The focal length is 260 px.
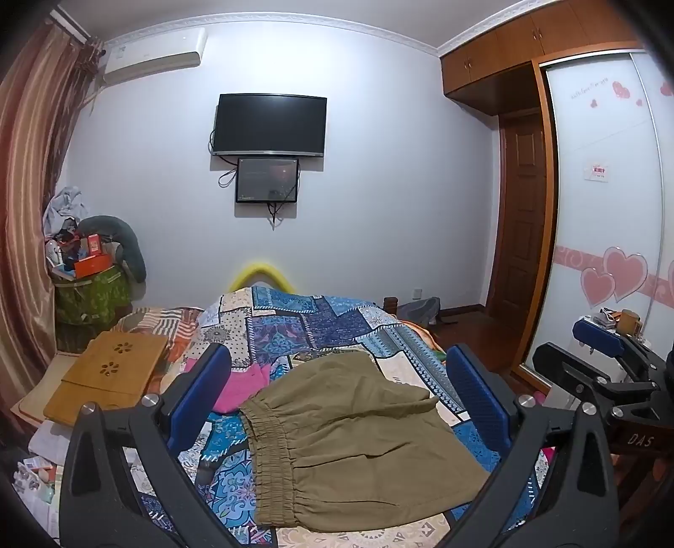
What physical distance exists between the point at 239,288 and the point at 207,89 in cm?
140.5

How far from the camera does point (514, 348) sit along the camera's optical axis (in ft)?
5.426

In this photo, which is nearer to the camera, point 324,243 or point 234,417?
point 234,417

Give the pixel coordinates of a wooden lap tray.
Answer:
(105, 375)

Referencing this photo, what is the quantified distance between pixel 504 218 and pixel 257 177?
2110 millimetres

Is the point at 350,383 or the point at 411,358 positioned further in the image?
the point at 411,358

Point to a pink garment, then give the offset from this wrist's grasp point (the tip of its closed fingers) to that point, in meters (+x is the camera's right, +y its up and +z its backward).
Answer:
(244, 388), offset (-0.224, -0.246, -0.421)

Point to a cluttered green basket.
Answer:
[91, 291]

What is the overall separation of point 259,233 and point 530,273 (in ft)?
7.037

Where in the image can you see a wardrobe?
(611, 211)

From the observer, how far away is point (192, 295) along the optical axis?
5.162ft

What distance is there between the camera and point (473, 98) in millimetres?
1658

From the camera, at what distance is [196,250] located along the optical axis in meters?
1.520

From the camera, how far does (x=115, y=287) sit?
3.817ft

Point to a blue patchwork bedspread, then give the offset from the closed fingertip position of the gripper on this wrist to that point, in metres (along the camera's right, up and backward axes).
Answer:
(303,325), offset (-0.119, -0.152, -0.756)

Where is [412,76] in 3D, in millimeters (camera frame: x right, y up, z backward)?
(611, 1605, -1621)

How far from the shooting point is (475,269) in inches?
89.17

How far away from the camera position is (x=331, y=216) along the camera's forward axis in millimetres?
1739

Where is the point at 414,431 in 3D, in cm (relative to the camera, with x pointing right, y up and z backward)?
(14.0, -29.0, -39.4)

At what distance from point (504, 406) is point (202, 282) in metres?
1.793

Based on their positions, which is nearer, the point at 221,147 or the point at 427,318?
the point at 221,147

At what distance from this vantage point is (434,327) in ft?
6.200
